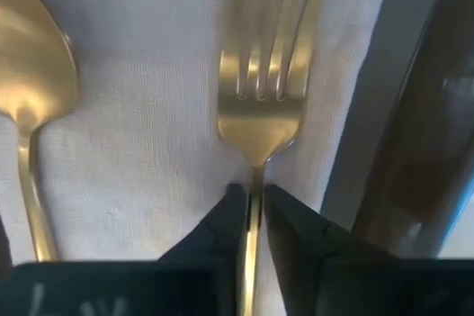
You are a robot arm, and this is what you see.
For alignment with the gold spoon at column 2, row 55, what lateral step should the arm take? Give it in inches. Roughly 2.8in left for the gold spoon at column 2, row 55.
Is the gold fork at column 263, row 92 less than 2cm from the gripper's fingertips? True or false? False
